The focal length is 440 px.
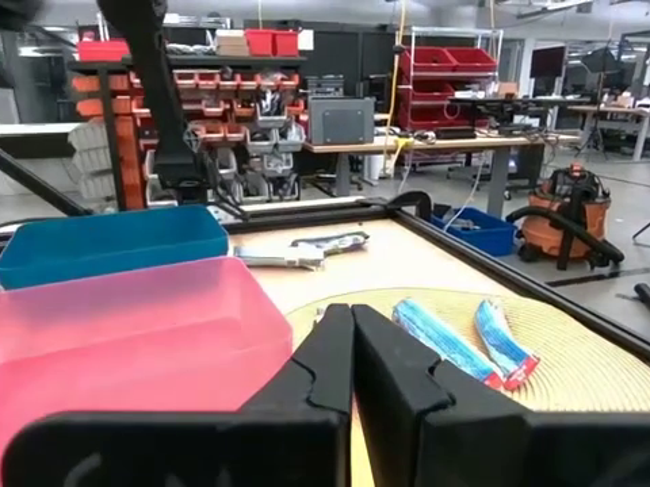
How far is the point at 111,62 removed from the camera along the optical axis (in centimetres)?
230.4

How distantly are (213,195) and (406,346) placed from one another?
28.15 inches

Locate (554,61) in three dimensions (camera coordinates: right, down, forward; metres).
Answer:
(2.072, -1.649, 4.021)

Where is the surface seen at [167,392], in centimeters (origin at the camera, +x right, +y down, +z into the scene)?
(-10.4, 9.9, 28.3)

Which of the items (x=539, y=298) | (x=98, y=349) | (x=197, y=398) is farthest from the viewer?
(x=539, y=298)

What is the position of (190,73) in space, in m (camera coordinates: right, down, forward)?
(-0.686, -0.862, 2.191)

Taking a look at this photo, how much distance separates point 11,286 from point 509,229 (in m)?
2.732

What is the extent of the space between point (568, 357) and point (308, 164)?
2.413 m

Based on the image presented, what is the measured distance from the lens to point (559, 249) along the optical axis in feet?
8.678

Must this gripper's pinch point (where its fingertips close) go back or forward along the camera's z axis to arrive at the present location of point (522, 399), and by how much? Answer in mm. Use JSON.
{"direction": "forward", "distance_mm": 247}

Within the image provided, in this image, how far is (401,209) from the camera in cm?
85.9

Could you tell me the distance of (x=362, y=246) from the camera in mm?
704

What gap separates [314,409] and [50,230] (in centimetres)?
59.4

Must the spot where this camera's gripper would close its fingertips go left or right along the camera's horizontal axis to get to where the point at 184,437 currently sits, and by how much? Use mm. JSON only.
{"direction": "left", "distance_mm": 17}

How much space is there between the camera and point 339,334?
0.276 feet

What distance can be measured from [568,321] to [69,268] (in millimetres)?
509

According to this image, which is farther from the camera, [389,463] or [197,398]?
[197,398]

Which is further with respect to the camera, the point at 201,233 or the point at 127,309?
the point at 201,233

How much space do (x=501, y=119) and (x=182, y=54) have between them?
2.533 metres

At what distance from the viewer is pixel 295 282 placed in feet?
1.882

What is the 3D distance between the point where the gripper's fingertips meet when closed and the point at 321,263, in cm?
50.7

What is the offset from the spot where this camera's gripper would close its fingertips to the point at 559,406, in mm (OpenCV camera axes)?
(179, 110, 240)

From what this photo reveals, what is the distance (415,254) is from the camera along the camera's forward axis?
66.8 cm

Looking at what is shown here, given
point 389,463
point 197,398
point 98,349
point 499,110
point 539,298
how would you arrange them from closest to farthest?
1. point 389,463
2. point 197,398
3. point 98,349
4. point 539,298
5. point 499,110

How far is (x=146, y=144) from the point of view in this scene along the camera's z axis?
245.1 centimetres

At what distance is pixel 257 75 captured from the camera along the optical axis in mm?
2219

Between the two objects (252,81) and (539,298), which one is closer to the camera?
(539,298)
